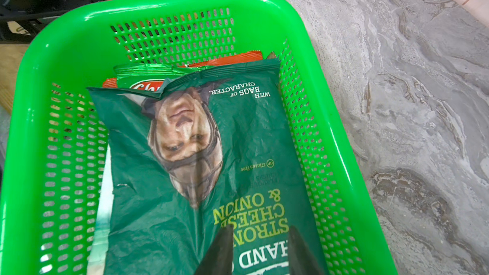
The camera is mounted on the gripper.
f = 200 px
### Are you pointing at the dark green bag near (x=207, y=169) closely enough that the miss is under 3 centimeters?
nope

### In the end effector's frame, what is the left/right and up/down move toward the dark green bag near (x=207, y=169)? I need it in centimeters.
left by 5.0 centimeters, down by 3.0 centimeters

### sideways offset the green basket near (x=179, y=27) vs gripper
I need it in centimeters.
left by 9.3 centimeters

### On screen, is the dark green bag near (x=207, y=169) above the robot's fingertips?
yep

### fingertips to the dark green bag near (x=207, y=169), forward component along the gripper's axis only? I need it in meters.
0.084 meters

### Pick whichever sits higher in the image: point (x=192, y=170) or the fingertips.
point (x=192, y=170)

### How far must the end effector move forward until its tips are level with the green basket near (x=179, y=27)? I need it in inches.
7.2 inches

